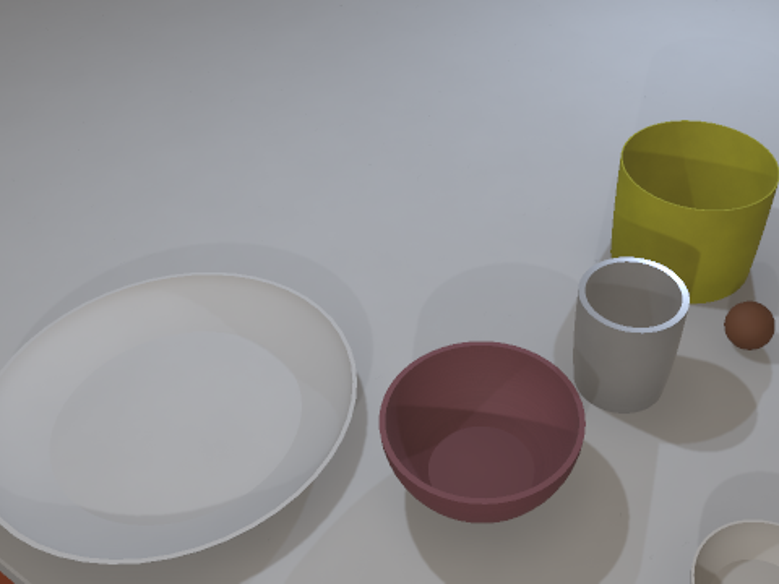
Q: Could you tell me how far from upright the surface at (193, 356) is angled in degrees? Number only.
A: 90
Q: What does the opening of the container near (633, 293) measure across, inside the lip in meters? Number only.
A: 0.070
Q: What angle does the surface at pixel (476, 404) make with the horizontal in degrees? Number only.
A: 54
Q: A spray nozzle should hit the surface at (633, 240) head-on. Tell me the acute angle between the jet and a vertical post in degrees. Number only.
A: 89
